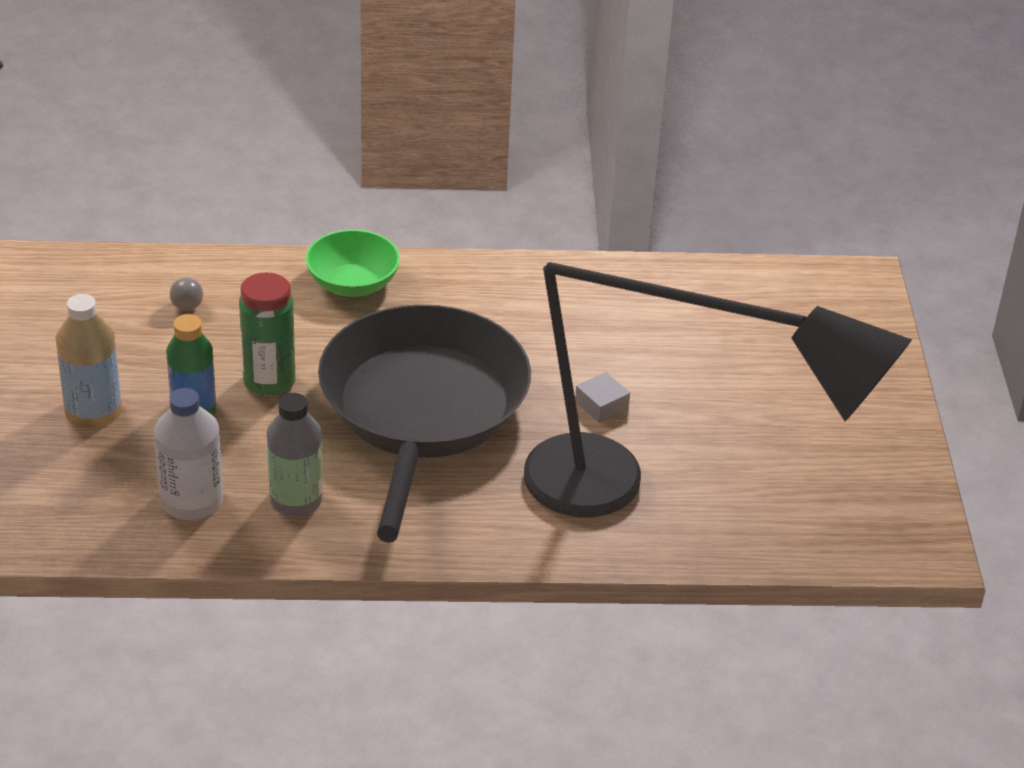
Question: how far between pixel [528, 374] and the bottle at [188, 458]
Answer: 0.41 m.

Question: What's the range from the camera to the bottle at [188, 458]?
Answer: 2.25 m.

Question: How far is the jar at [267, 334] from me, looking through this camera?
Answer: 2.40 m.

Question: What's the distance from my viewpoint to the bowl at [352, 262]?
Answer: 2.66 m.

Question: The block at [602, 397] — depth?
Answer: 2.45 m.

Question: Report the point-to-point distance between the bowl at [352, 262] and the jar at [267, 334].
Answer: 0.28 m.

